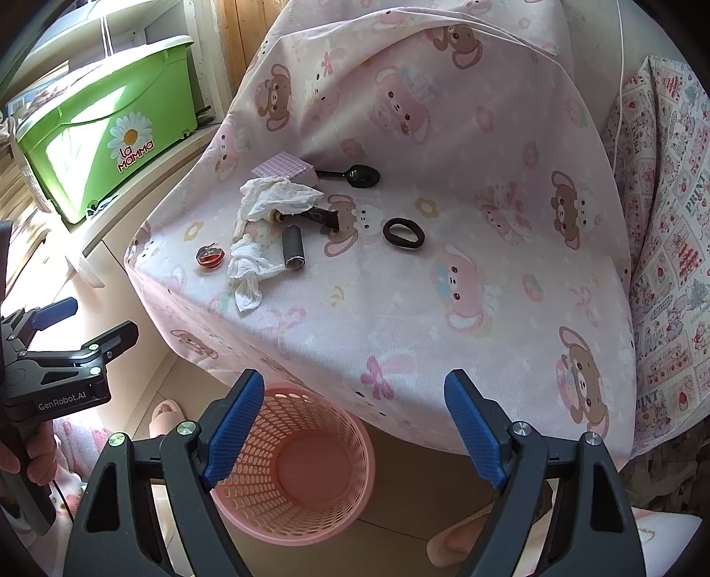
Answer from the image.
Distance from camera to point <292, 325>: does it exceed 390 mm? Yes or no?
No.
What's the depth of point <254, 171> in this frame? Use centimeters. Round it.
Looks like 29 cm.
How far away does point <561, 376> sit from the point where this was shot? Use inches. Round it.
6 in.
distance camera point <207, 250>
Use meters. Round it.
Roughly 0.23 m from the viewpoint.
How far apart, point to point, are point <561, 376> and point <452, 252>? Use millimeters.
Best guess: 141 mm.
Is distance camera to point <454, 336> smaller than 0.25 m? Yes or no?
Yes.
